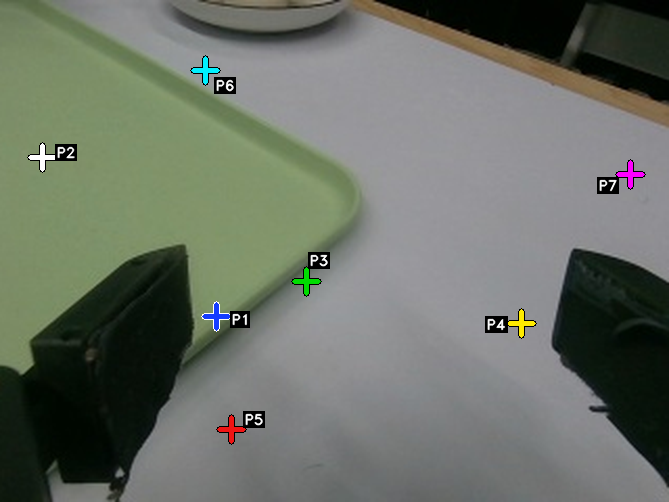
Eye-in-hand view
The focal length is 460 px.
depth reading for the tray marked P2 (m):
0.24
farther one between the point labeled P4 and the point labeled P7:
point labeled P7
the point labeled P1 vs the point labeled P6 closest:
point labeled P1
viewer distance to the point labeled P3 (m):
0.20
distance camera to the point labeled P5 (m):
0.15
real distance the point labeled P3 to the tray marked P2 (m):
0.16
